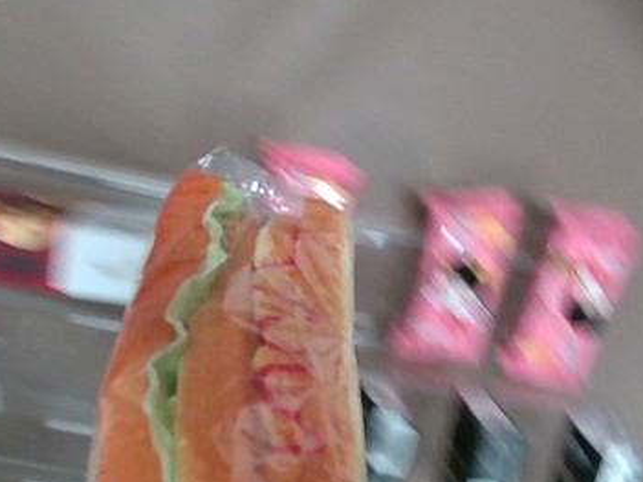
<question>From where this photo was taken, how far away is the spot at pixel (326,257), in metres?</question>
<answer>0.144 m.</answer>
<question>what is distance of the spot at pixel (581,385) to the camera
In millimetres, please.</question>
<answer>566 mm.</answer>
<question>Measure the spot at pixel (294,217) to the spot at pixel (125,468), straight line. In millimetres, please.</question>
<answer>64 mm.</answer>
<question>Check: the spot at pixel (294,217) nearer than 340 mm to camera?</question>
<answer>Yes.</answer>
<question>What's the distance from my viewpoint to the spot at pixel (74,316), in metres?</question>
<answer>0.504 m.</answer>
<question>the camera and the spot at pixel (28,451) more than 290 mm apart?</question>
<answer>Yes.</answer>
